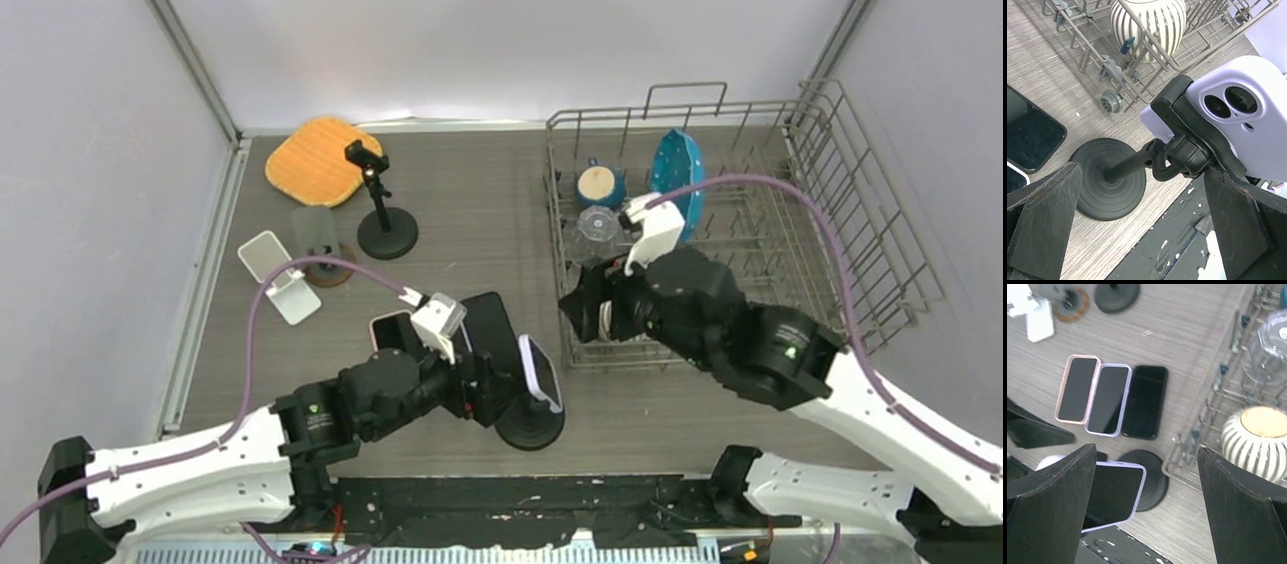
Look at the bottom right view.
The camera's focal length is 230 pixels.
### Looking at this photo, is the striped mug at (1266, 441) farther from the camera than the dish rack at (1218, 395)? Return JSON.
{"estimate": false}

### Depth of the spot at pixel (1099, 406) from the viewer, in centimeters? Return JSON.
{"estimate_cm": 46.6}

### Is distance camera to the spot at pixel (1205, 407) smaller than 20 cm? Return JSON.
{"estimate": false}

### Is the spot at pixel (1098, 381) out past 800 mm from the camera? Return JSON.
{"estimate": false}

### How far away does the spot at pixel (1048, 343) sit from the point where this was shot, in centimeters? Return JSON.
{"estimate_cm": 55.0}

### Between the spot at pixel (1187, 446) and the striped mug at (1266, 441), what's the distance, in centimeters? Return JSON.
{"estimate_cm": 10.9}

